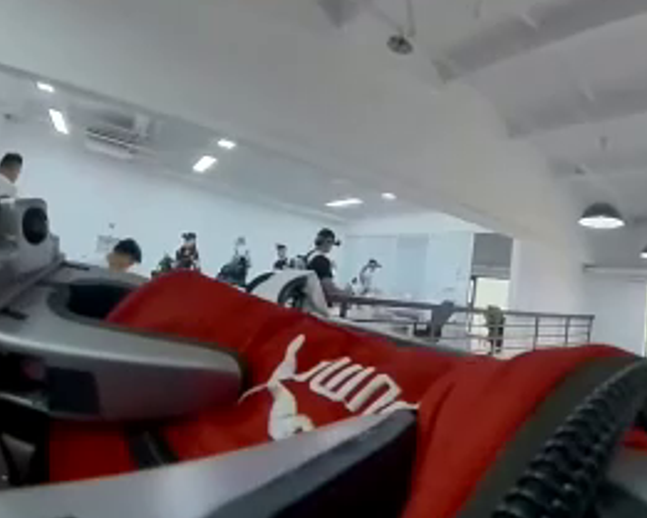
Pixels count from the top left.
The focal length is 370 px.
Of the surface at <298, 68> and the surface at <504, 85>, the more distant from the viewpoint is the surface at <504, 85>.
Of the surface at <415, 73> and the surface at <581, 55>, the more distant from the viewpoint is the surface at <415, 73>.
Of the surface at <375, 244> and the surface at <489, 110>, the more distant from the viewpoint is the surface at <375, 244>.
Relative to the camera, the surface at <643, 102> sits at a depth of 9.9 feet.
